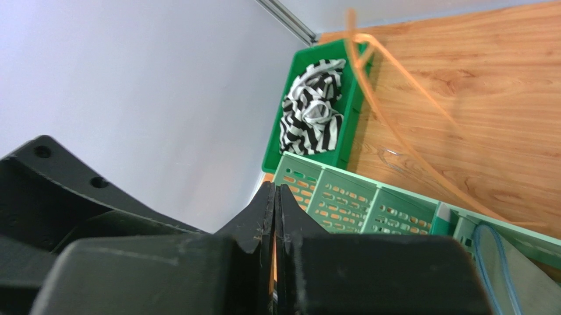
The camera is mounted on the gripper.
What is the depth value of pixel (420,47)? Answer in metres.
0.619 metres

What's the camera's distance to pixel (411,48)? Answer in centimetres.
63.6 centimetres

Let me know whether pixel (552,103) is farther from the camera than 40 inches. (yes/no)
No

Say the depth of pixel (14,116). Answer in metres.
0.547 metres

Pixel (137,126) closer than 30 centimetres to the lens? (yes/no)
No

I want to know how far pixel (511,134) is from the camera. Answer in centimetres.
45.5 centimetres

